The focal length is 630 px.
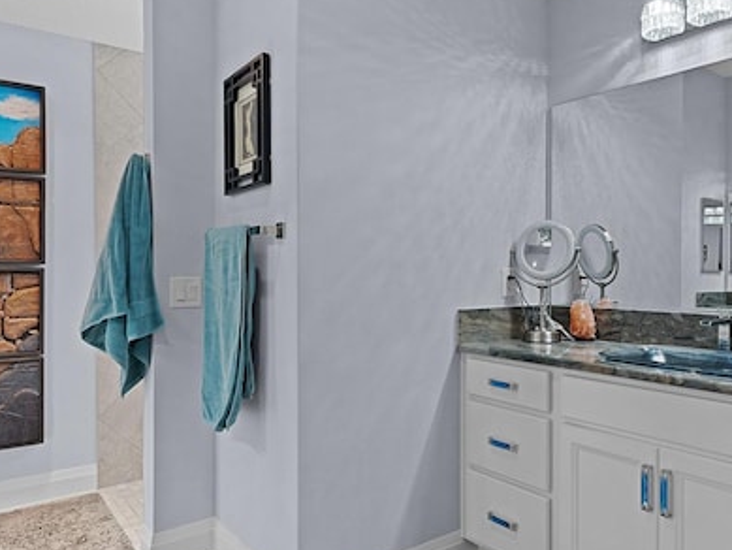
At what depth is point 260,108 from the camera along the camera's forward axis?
216 centimetres

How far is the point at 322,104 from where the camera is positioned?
203cm

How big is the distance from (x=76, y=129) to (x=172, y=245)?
1.21 metres

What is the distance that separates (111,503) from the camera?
3.16 meters

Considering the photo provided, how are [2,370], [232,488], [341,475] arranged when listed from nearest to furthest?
[341,475]
[232,488]
[2,370]

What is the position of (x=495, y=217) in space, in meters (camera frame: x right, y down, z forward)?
(0.53, -0.23, 2.49)

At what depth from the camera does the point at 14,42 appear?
3.19 metres

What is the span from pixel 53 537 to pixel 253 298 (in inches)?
59.3

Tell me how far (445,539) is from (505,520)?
28cm

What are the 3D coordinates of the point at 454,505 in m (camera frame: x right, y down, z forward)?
(0.34, 0.88, 2.37)

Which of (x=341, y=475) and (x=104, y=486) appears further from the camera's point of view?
(x=104, y=486)

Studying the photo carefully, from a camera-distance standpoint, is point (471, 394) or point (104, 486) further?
point (104, 486)

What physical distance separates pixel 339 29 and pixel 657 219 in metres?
1.38

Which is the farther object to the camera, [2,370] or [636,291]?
[2,370]

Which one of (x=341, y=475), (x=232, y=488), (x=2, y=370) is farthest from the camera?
(x=2, y=370)

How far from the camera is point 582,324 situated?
2477 millimetres

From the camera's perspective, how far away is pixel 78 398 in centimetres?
335

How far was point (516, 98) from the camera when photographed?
2.58m

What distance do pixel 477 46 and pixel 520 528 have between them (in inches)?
70.8

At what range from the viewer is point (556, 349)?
2.22 meters

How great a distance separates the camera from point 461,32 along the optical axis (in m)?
2.39

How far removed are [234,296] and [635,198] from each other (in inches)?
62.5

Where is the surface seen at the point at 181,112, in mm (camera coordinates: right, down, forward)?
(-706, -632, 2542)
